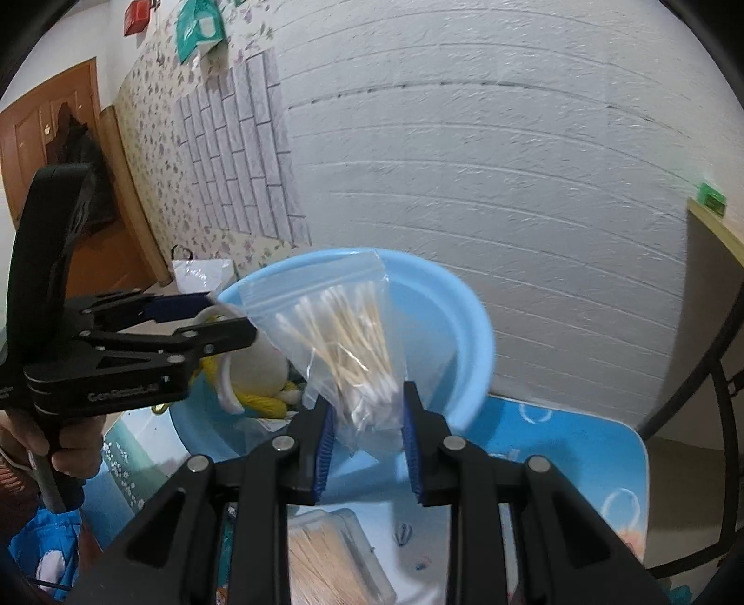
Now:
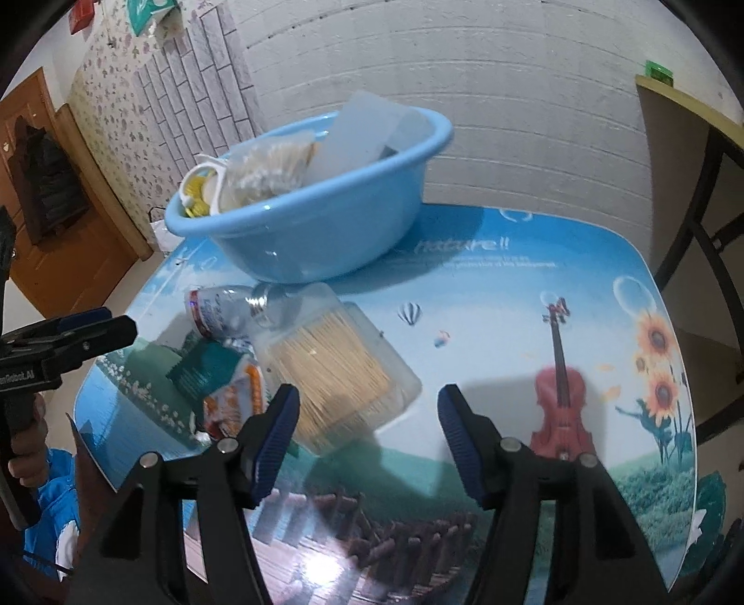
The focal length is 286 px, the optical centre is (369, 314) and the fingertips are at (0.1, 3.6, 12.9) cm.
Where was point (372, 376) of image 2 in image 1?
[356, 592]
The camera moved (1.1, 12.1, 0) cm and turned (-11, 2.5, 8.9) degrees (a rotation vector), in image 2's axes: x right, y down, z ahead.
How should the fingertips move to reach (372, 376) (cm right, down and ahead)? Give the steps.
Match in image 1: (356, 592)
Lens distortion: too large to triangulate
Estimated depth ≈ 15.2 cm
Right of the camera = (x - centre x) * depth / focal length = (372 - 369) * 15.2 / 286 = 0.2 cm
Down from the camera = (y - centre y) * depth / focal length = (376 - 314) * 15.2 / 286 = 3.3 cm
From the fingertips = (right, down, depth) - fingertips = (0.2, 3.3, 15.2) - (0.1, 3.6, 12.9) = (0.1, -0.3, 2.3) cm
Is that point where the fingertips would close? no
